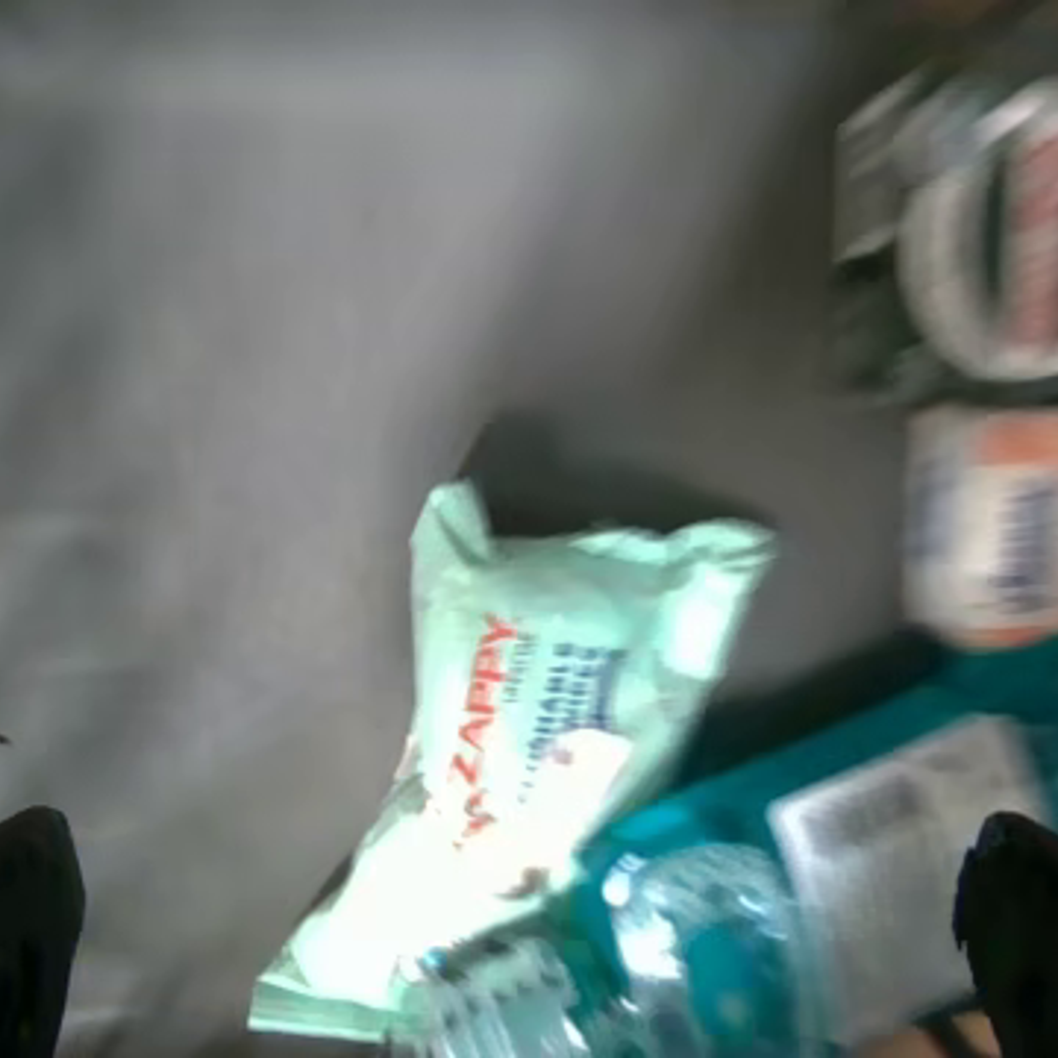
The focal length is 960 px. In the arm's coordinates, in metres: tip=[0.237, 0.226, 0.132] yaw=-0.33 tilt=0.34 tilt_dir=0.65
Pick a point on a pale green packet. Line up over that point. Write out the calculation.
Pale green packet: pixel (571, 627)
Going straight down, the gripper lands at: (415, 599)
Offset right in the image ≈ 0.031 m
Offset up in the image ≈ -0.003 m
Image right, in the arm's axes = (cos(yaw), sin(yaw)) = (cos(-0.33), sin(-0.33)) = (0.946, -0.324)
Image up, in the arm's axes = (-sin(yaw), cos(yaw)) = (0.324, 0.946)
Move = offset right × image right + offset up × image up = 0.031 × (0.946, -0.324) + (-0.003) × (0.324, 0.946) = (0.028, -0.013) m
New position = tip + move = (0.237, 0.226) + (0.028, -0.013) = (0.265, 0.213) m
Length of the move = √(0.028² + (-0.013)²) = 0.031 m
Lined up to begin with (within 0.02 m)? 0.031 ≥ 0.02, so no
